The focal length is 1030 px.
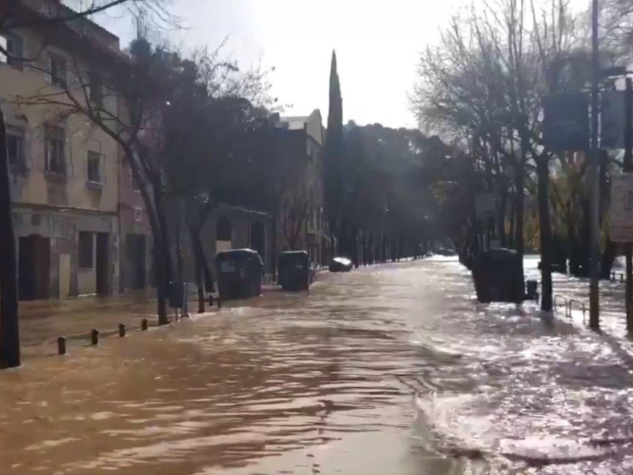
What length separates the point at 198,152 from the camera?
37975 mm

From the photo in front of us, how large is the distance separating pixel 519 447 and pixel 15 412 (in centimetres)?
538

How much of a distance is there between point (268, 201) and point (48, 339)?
37.3m

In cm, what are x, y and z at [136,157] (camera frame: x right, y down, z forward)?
(-703, -312, 4008)

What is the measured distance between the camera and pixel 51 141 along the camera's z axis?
34.6 metres

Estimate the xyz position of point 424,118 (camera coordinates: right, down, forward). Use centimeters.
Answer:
(351, -389, 3358)

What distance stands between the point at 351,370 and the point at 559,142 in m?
9.82

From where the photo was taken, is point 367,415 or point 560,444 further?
point 367,415

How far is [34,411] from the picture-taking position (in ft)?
36.4

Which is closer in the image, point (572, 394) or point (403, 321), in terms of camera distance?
point (572, 394)

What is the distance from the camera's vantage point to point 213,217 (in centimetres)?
5550

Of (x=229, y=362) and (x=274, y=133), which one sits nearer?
(x=229, y=362)

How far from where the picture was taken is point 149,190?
44489mm

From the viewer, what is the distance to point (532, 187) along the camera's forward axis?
51941 mm

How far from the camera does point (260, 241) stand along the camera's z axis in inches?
2676

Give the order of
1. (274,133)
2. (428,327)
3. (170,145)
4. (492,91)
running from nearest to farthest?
(428,327)
(492,91)
(170,145)
(274,133)

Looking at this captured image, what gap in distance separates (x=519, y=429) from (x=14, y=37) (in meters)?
25.6

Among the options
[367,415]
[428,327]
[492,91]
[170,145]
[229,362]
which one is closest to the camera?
[367,415]

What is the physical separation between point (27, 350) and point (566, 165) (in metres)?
33.1

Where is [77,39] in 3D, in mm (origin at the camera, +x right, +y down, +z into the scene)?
(-7719, -6384, 33204)

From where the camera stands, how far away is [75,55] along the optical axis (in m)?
34.6

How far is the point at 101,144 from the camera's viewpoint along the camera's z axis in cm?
3917

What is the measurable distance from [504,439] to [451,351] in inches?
313
